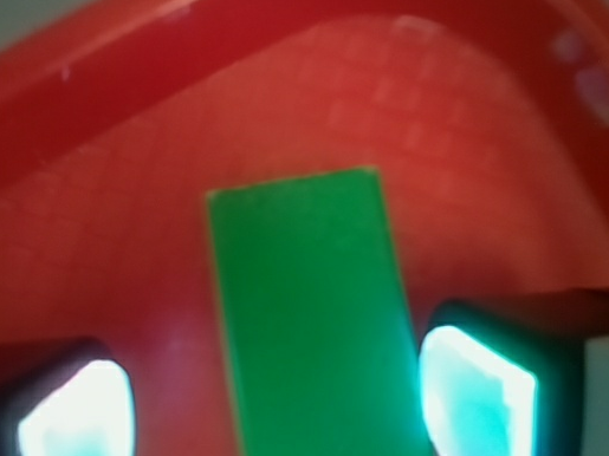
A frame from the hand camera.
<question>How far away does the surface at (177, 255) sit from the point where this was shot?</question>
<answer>The surface at (177, 255) sits about 7.3 cm away.</answer>
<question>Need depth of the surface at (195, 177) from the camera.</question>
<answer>I'd estimate 7.5 cm.</answer>
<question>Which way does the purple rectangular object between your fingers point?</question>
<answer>It isn't purple; it's green.</answer>
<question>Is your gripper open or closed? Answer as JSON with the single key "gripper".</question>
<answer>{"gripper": "open"}</answer>
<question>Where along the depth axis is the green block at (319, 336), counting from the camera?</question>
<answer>5.9 cm.</answer>
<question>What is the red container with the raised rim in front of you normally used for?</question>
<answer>It is normally used for holding or carrying things.</answer>
